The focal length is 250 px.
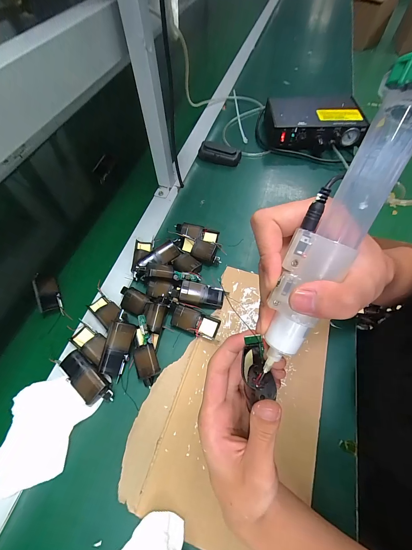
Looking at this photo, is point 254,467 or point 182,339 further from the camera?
point 182,339

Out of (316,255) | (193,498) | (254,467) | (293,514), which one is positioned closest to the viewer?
(316,255)

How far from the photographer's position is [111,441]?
0.329 meters

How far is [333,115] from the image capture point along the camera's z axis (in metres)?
0.623

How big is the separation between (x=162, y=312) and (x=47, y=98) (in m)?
0.528

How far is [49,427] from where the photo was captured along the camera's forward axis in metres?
0.334

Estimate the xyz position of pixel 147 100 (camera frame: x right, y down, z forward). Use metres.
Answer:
(-0.103, -0.308, 0.433)

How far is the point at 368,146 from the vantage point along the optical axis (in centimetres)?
12.8

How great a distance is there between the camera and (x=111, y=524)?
11.41 inches

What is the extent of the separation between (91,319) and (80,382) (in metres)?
0.109

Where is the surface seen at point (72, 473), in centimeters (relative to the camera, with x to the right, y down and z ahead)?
(-16.9, 25.1, 31.0)

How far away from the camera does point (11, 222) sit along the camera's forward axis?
82.4 cm

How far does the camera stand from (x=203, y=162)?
25.26 inches

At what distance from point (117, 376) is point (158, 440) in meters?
0.105

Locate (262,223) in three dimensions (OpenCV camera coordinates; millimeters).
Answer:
(35, -32, 155)

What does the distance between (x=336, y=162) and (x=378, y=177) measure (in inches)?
23.08

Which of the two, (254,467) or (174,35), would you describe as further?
(174,35)

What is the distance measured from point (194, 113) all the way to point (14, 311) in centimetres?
80.1

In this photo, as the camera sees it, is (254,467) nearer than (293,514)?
Yes

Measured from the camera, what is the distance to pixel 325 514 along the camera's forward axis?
0.289 m

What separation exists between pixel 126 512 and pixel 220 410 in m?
0.237

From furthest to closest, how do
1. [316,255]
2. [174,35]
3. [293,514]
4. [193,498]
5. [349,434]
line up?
[174,35]
[349,434]
[193,498]
[293,514]
[316,255]

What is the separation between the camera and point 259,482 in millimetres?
168
